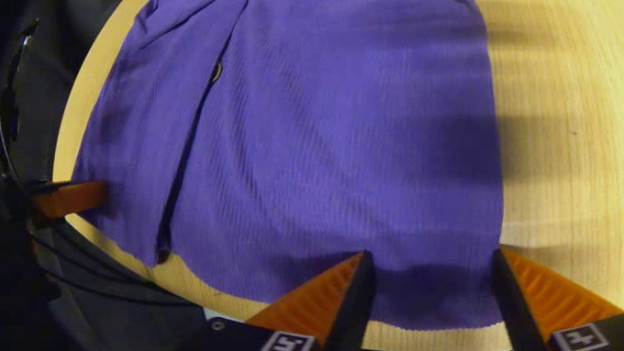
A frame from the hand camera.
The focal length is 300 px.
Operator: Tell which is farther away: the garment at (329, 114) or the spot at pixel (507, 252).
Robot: The garment at (329, 114).
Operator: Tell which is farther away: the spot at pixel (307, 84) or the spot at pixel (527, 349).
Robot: The spot at pixel (307, 84).
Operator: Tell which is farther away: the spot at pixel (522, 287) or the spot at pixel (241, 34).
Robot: The spot at pixel (241, 34).
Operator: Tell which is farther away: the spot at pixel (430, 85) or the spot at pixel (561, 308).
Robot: The spot at pixel (430, 85).
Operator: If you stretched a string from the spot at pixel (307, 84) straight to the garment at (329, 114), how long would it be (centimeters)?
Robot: Roughly 2.8 centimetres.
